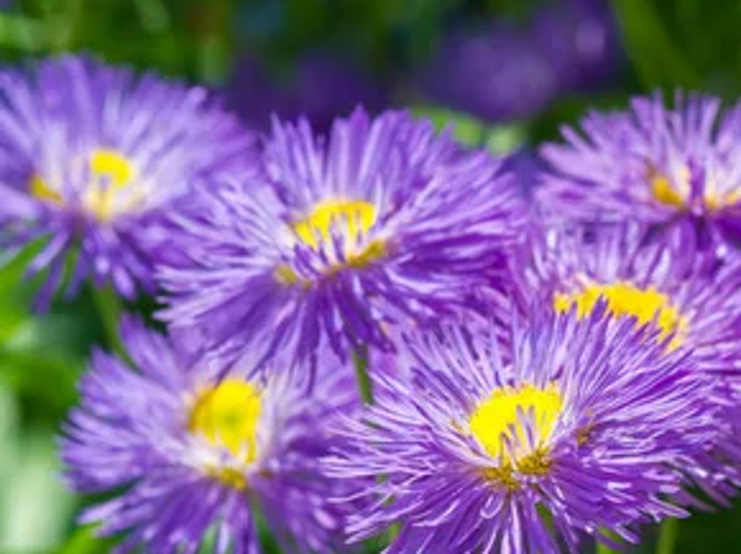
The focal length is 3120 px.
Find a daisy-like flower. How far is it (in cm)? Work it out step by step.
Location: (519, 448)
Opposite edges: (356, 504), (709, 386)
Size in pixels = sqrt((709 - 356)^2 + (504 - 386)^2) = 372 px
Real size: about 4.3 cm
Depth = focal length * real size / size in pixels = 3120 * 4.3 / 372 = 36.1 cm
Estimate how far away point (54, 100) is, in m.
0.46
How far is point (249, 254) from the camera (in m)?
0.40
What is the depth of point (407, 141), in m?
0.41
